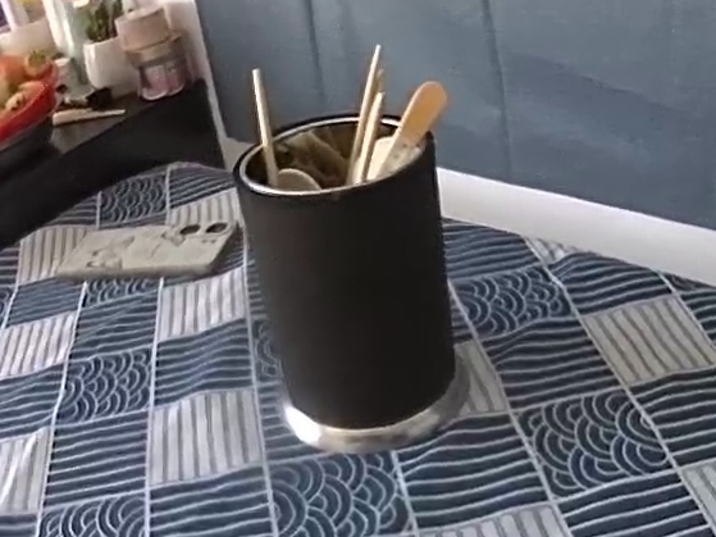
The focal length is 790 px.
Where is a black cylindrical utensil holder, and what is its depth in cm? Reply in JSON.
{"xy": [347, 268], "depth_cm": 38.7}
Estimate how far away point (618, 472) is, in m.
0.421
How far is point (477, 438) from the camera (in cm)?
45.5
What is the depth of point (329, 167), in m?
0.453
